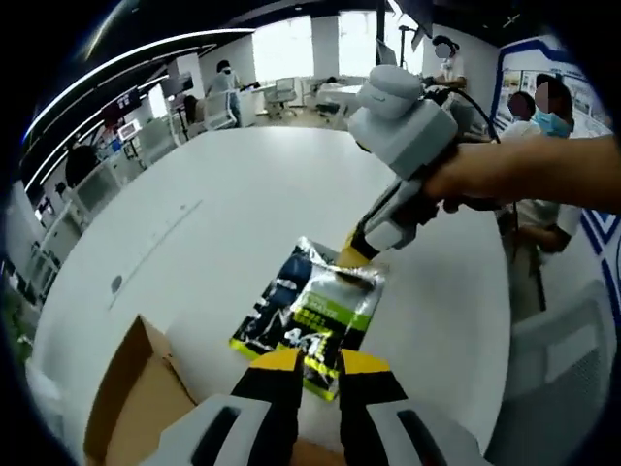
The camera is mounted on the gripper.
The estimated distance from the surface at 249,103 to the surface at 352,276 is 392.2 centimeters.
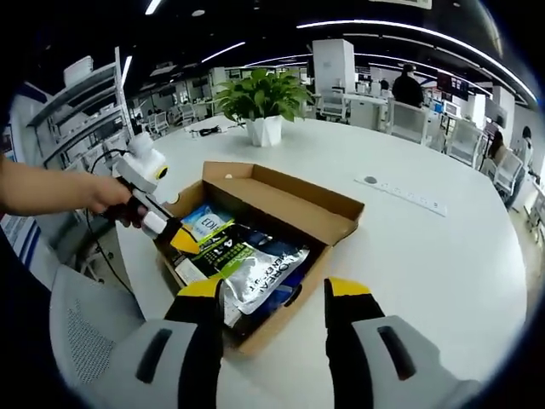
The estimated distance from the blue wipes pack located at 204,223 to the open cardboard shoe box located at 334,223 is 23.9 centimeters.
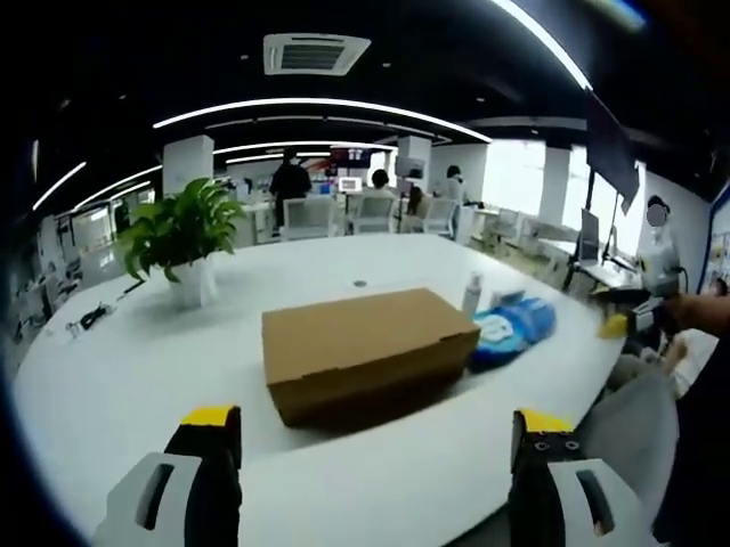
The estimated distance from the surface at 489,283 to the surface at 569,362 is 41.1 centimeters.
